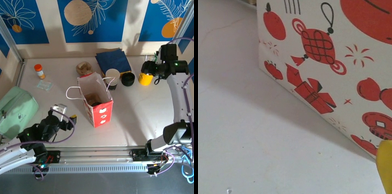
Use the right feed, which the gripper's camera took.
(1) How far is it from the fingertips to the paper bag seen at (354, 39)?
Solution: ~107 millimetres.
